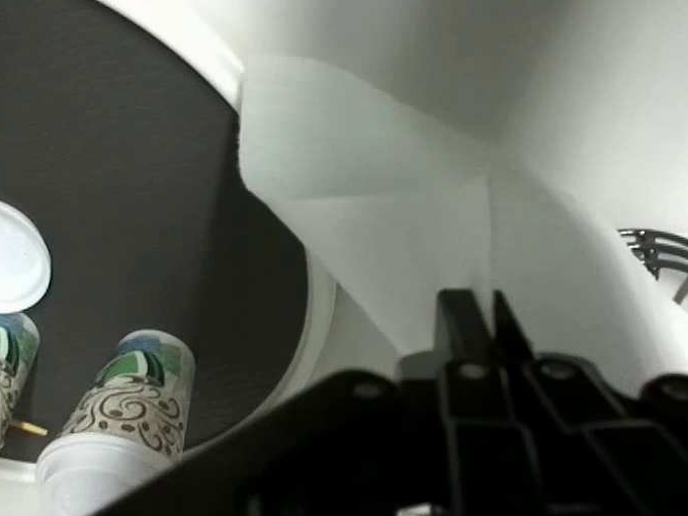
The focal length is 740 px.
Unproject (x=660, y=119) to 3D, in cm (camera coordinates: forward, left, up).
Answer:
(44.5, -18.8, 8.2)

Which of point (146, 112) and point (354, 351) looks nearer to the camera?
point (146, 112)

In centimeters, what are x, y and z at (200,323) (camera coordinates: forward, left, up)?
(53.6, 10.4, -4.7)

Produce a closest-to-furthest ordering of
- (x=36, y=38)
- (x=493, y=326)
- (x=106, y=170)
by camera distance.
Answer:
(x=493, y=326) < (x=36, y=38) < (x=106, y=170)

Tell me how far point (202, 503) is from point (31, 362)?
0.499 m

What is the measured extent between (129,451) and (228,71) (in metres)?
0.229

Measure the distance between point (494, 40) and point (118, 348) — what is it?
33.5 cm

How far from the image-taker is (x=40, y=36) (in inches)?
16.27

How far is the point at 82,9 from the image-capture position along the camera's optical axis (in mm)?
402

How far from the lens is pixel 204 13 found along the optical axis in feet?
1.380

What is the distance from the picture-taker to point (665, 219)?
48.5cm

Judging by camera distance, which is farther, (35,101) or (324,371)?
(324,371)

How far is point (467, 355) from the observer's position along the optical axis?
13.5cm

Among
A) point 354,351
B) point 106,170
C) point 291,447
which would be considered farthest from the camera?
point 354,351

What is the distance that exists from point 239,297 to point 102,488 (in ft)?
0.499

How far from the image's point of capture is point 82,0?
1.309 ft

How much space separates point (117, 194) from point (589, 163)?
29.8 centimetres

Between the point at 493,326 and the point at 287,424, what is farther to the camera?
the point at 493,326

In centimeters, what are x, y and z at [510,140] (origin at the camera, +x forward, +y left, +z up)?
(45.9, -10.2, 7.3)

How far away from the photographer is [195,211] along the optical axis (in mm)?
476

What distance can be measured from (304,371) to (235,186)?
6.53 inches

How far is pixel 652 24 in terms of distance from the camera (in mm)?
412

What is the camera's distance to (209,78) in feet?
1.353
